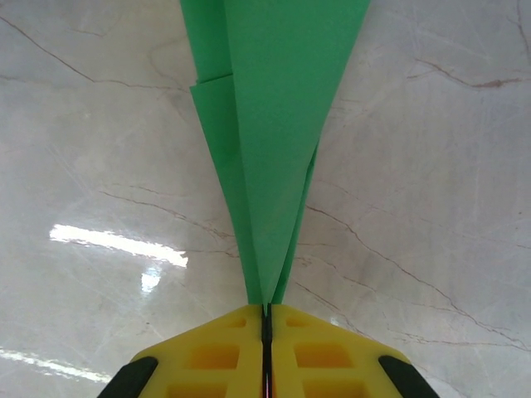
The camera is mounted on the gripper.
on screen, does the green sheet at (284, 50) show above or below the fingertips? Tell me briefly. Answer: The green sheet at (284, 50) appears above the fingertips in the picture.
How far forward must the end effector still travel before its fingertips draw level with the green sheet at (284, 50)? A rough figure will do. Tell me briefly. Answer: Around 2 centimetres forward.
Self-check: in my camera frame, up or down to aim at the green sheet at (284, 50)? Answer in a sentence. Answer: It has to go up to point at the green sheet at (284, 50).
